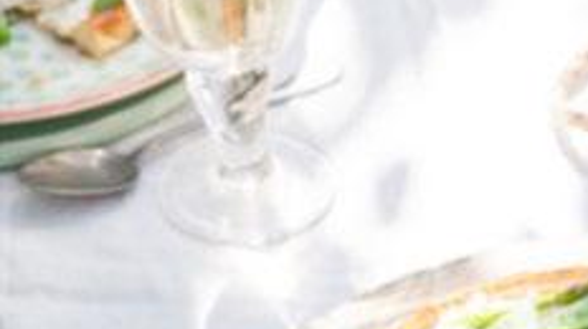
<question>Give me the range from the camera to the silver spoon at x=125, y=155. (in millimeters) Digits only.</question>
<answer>1180</answer>
